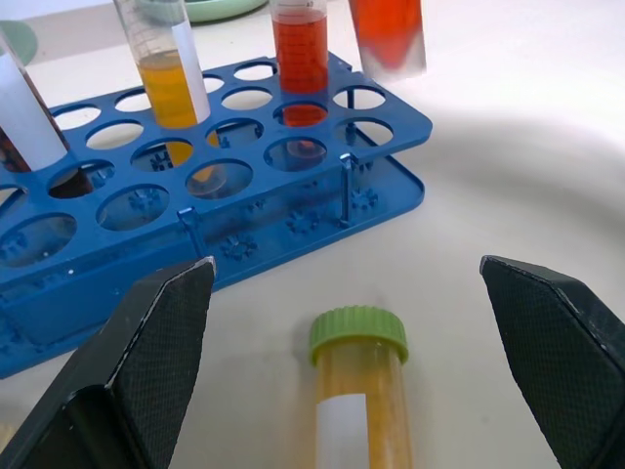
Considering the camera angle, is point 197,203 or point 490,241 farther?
point 490,241

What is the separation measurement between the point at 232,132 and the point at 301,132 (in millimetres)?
50

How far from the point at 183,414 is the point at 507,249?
164 millimetres

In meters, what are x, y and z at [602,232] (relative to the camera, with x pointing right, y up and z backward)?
(0.143, 0.002, -0.188)

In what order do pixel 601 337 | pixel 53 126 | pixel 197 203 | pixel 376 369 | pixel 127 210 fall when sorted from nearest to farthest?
pixel 601 337
pixel 376 369
pixel 197 203
pixel 53 126
pixel 127 210

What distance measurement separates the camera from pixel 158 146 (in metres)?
0.209

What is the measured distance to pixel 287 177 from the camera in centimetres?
16.0

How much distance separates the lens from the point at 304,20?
193 millimetres

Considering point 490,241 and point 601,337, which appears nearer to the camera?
point 601,337

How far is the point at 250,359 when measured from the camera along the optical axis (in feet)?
0.507

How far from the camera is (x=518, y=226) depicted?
0.640 feet

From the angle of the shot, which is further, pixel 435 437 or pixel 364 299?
pixel 364 299

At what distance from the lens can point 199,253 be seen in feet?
0.529

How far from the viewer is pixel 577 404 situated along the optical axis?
6.7 cm

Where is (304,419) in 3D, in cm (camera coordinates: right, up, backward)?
(-0.2, -6.5, -13.7)

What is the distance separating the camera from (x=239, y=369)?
15.1 centimetres

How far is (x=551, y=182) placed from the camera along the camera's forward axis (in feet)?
0.710

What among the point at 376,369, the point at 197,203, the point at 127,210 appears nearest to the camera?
the point at 376,369

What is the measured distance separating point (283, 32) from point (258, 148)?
6.9cm

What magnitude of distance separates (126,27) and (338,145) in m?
0.104

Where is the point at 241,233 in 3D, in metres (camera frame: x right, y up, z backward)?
(-0.035, 0.002, -0.199)

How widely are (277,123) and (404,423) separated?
5.64 inches
